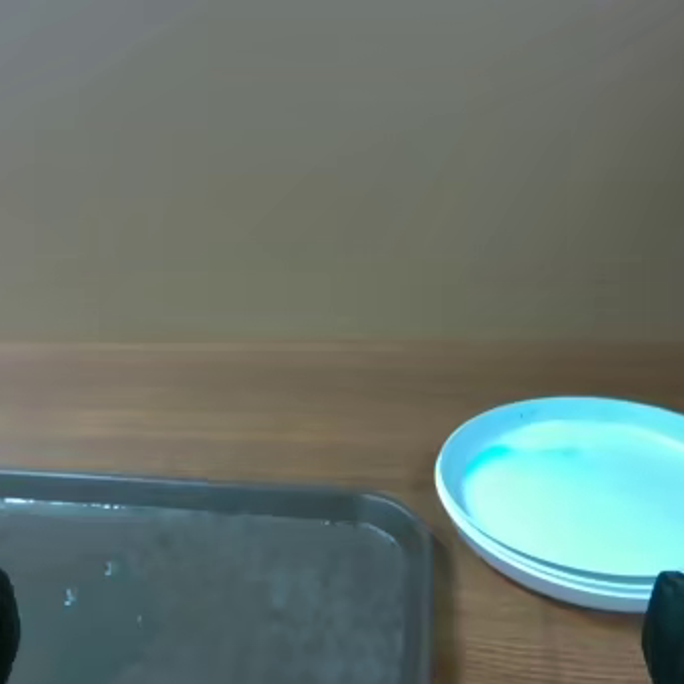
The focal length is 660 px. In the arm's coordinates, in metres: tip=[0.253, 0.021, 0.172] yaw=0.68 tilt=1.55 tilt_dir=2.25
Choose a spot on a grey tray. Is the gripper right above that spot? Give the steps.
Grey tray: at (226, 598)
Where the gripper would land: below the image
Offset right in the image ≈ -0.062 m
Offset up in the image ≈ 0.184 m
Image right, in the arm's axes = (cos(yaw), sin(yaw)) = (cos(0.68), sin(0.68)) = (0.778, 0.629)
Image up, in the arm's axes = (-sin(yaw), cos(yaw)) = (-0.629, 0.778)
Move = offset right · image right + offset up · image up = -0.062 · (0.778, 0.629) + 0.184 · (-0.629, 0.778) = (-0.164, 0.104) m
Target = tip + move = (0.253, 0.021) + (-0.164, 0.104) = (0.089, 0.125) m
Distance to move = √((-0.164)² + 0.104²) = 0.194 m
Lined up (within 0.02 m)? 0.194 ≥ 0.02, so no
